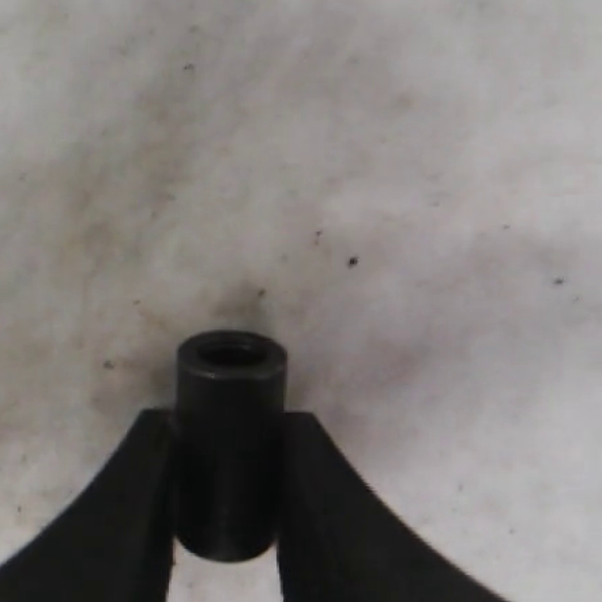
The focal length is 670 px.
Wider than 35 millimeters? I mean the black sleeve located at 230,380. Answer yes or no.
No
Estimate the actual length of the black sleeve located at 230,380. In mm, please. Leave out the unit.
36
